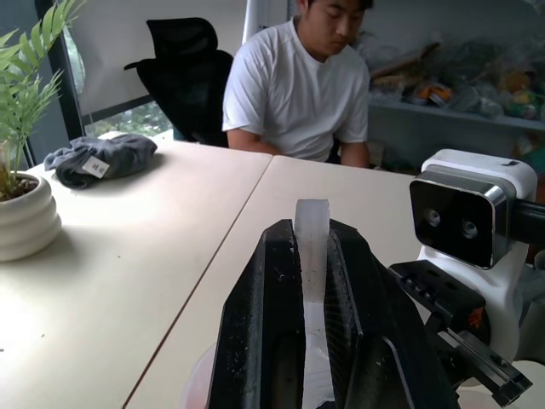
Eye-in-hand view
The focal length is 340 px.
**Question:** Distance of the spot at x=118, y=233 from the lens? No need to be exact. Tell me briefly.
**Answer:** It's 0.44 m away.

**Question:** distance camera the spot at x=495, y=184
No need to be exact. Tell me briefly.
**Answer:** Maybe 0.13 m.

**Question:** How far is the spot at x=252, y=69 from me, looking through this camera? No need to be exact. Tell me briefly.
**Answer:** Roughly 0.90 m.

**Question:** Distance of the spot at x=535, y=207 from the lens? No need to be exact. Tell me briefly.
**Answer:** About 0.13 m.

**Question:** If you stretched a string from the spot at x=72, y=123 straight to the spot at x=272, y=129, how long would it be? No need to be exact. Tell me briefly.
**Answer:** Just about 0.55 m.

